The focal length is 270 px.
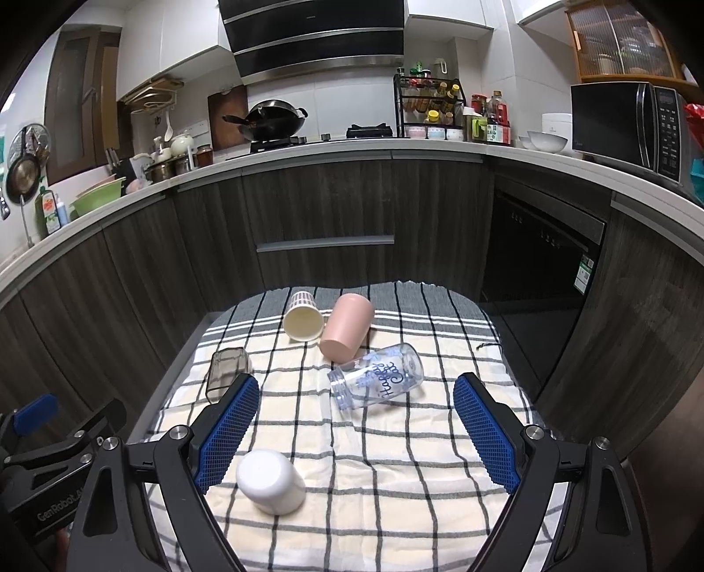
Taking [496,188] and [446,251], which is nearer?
[496,188]

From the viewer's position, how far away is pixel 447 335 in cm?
47.3

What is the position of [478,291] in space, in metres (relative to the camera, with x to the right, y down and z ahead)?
(0.568, -0.054, 1.172)

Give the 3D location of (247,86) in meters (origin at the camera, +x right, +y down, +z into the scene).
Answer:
(-0.643, -1.273, 1.119)

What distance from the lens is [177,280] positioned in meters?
1.055

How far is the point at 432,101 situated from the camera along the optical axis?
106.1 centimetres

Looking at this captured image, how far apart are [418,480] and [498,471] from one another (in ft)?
0.812

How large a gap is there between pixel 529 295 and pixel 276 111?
121.0 centimetres

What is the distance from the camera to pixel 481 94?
1.005 m

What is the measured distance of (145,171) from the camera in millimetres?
1171

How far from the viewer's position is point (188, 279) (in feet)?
3.741

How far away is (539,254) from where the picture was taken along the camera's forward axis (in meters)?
0.645

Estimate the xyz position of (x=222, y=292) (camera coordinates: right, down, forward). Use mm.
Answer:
(-671, -50, 1243)

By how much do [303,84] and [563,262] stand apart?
1.520 metres

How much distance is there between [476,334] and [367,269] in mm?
733

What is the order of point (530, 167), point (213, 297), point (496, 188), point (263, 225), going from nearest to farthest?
point (530, 167) < point (496, 188) < point (263, 225) < point (213, 297)

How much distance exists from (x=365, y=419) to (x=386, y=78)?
1.594 metres

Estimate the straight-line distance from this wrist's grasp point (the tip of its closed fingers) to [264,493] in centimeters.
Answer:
18.7

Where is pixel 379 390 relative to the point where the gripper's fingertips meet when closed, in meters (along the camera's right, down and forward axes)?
(0.028, 0.074, 0.201)

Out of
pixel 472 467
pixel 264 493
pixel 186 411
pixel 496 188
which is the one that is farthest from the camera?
pixel 496 188

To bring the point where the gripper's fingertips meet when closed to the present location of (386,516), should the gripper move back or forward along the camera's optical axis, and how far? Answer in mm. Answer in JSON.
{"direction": "forward", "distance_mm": 95}

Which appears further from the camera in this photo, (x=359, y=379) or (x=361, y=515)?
(x=359, y=379)

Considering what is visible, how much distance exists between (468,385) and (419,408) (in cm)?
28.4

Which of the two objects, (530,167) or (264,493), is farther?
(530,167)

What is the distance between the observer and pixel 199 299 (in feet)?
4.068

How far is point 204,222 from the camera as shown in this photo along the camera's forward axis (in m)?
1.038

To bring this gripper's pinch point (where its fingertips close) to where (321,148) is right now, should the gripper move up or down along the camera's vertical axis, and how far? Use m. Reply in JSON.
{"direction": "up", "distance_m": 0.593}
